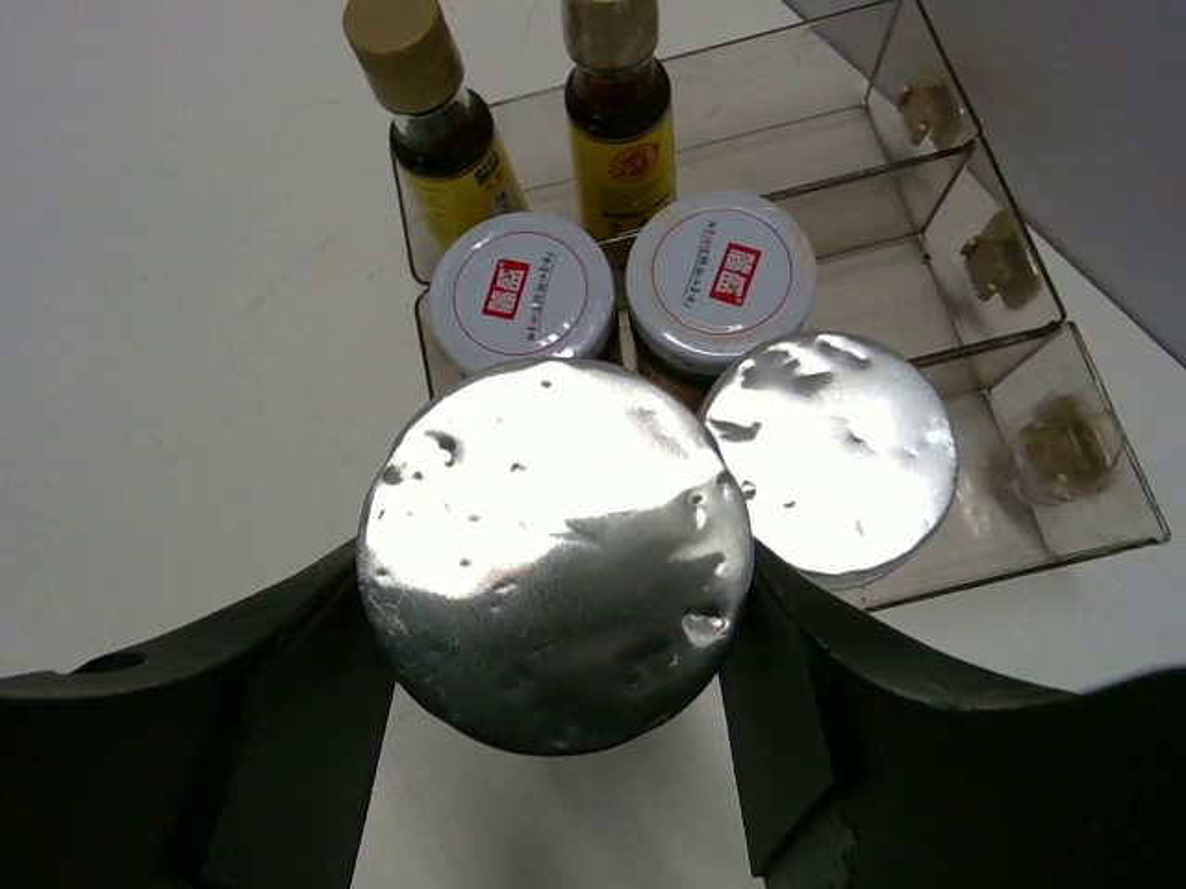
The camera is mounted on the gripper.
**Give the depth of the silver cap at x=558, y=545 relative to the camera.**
102 mm

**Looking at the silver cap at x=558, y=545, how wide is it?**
55 mm

